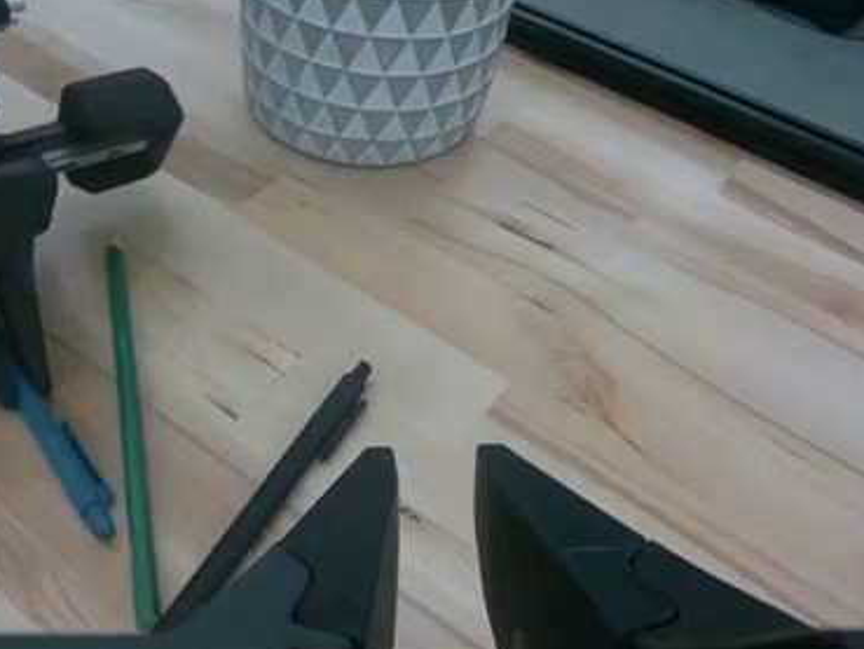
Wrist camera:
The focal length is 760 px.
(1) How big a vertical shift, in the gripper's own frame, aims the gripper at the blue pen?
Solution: Down 8.1cm.
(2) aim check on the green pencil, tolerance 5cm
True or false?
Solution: False.
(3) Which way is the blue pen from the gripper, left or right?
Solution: Left.
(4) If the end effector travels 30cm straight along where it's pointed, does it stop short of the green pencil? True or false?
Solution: False.
